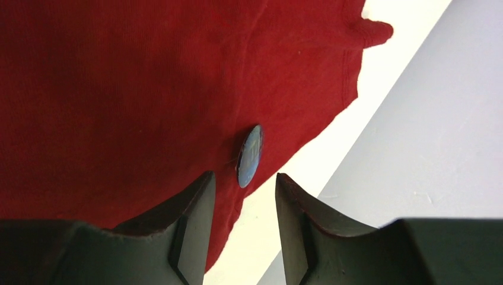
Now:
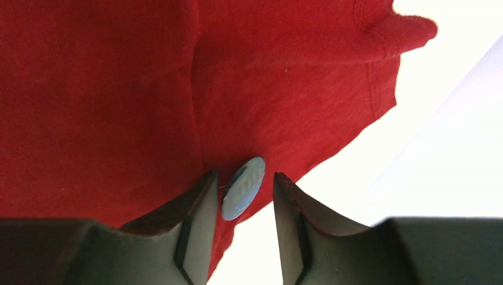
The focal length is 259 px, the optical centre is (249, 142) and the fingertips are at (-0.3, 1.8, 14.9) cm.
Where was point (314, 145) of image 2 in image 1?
[303, 125]
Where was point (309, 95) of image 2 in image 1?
[308, 77]
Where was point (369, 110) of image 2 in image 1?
[340, 99]
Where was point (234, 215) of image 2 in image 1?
[245, 182]
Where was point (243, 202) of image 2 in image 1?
[252, 168]
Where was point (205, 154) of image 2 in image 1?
[239, 116]
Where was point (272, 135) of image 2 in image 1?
[281, 109]
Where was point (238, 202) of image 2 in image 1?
[249, 166]
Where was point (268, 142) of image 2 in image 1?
[278, 115]
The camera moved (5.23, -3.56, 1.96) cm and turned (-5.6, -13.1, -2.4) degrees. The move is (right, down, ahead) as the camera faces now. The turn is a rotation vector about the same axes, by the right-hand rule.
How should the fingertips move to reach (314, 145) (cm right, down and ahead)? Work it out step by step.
Same point in image 1: (303, 125)
Lens distortion: small
Corrected for the turn = (303, 125) rotated by (5.6, 13.1, 2.4) degrees = (371, 101)
Disparity in x = 371 - 314 = 57 px
Pixels from centre = 371 - 249 = 122 px
Depth = (focal length * move right - pixels from centre * move ahead) / disparity = (259 * 5.23 - 122 * 1.96) / 57 = (1354.57 - 239.12) / 57 = 1115.45 / 57 = 19.6 cm
Right of the camera = (x - centre x) * depth / focal length = (314 - 249) * 19.6 / 259 = 4.9 cm
Down from the camera = (y - centre y) * depth / focal length = (145 - 142) * 19.6 / 259 = 0.2 cm
From the fingertips = (right, down, depth) - fingertips = (4.9, 0.2, 19.6) - (-0.3, 1.8, 14.9) = (5.2, -1.6, 4.7) cm
If I closed now, would that point be between the fingertips? no
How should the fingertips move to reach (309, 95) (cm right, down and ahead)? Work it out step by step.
Same point in image 1: (308, 77)
Lens distortion: small
Corrected for the turn = (308, 77) rotated by (5.6, 13.1, 2.4) degrees = (382, 46)
Disparity in x = 382 - 309 = 73 px
Pixels from centre = 382 - 249 = 133 px
Depth = (focal length * move right - pixels from centre * move ahead) / disparity = (259 * 5.23 - 133 * 1.96) / 73 = (1354.57 - 260.68) / 73 = 1093.89 / 73 = 15.0 cm
Right of the camera = (x - centre x) * depth / focal length = (309 - 249) * 15.0 / 259 = 3.5 cm
Down from the camera = (y - centre y) * depth / focal length = (95 - 142) * 15.0 / 259 = -2.7 cm
From the fingertips = (right, down, depth) - fingertips = (3.5, -2.7, 15.0) - (-0.3, 1.8, 14.9) = (3.8, -4.5, 0.1) cm
If I closed now, would that point be between the fingertips? no
